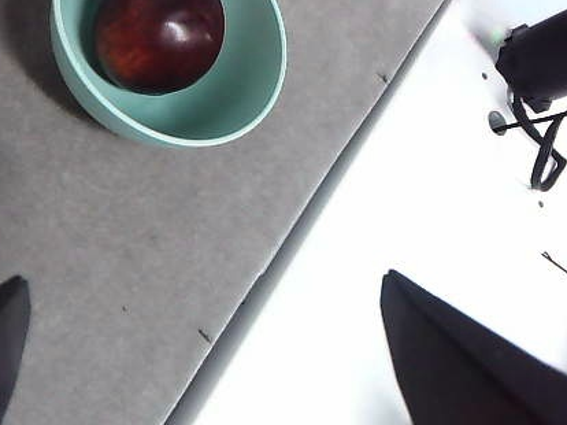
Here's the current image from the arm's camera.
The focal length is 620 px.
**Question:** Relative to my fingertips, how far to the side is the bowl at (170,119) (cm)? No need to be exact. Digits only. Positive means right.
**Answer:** -2

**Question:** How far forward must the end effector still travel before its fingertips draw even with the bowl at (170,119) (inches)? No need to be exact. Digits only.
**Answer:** 8

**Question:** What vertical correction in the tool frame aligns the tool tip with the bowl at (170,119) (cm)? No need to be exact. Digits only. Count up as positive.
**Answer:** -3

